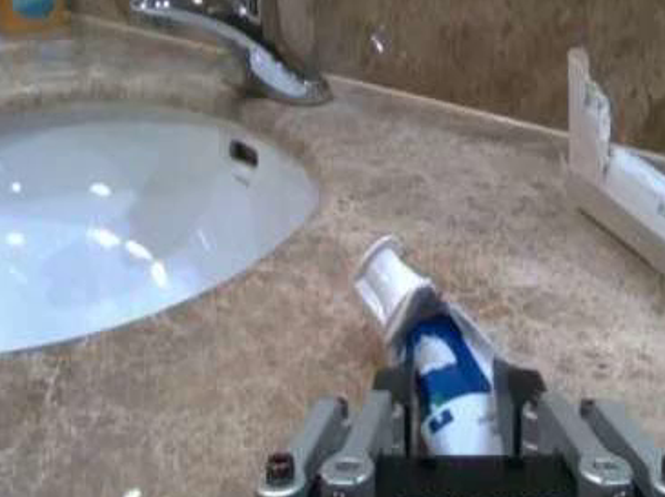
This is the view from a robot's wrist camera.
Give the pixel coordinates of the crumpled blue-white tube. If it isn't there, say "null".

(x=425, y=335)

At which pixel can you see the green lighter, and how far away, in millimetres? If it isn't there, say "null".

null

